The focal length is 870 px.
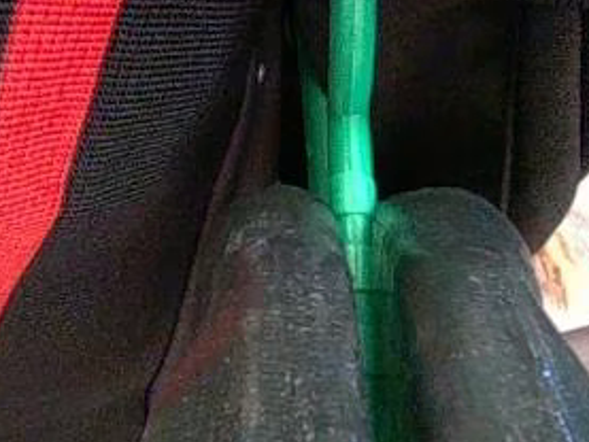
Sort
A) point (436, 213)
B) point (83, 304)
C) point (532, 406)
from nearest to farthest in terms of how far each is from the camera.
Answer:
point (532, 406) < point (436, 213) < point (83, 304)

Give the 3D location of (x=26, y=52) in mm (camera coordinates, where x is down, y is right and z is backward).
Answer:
(-16, -25, -79)

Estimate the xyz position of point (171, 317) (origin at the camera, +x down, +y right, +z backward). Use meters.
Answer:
(0.013, -0.016, -0.113)

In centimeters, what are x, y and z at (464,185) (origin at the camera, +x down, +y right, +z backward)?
(-0.5, 2.2, -11.3)

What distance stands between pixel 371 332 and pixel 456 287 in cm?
1.4

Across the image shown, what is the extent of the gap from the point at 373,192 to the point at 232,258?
2.3cm

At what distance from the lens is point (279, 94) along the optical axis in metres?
0.10

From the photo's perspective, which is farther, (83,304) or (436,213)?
(83,304)

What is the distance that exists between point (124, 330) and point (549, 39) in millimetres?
63

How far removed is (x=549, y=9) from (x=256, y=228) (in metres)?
0.04

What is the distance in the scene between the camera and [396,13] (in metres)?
0.10

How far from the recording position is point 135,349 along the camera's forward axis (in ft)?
0.37

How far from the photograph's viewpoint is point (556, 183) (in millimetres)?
109

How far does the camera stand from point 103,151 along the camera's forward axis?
9.0cm

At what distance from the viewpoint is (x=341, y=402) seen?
59 millimetres

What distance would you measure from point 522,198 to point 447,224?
3.6 cm

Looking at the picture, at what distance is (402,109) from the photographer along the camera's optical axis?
0.11 meters

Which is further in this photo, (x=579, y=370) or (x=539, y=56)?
(x=539, y=56)

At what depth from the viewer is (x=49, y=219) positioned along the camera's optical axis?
93 millimetres

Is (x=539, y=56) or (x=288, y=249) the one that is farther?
(x=539, y=56)

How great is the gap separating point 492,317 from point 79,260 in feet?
0.17

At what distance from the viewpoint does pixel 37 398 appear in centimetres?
11.3

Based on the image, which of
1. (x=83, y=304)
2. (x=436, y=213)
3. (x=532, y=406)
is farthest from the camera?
(x=83, y=304)
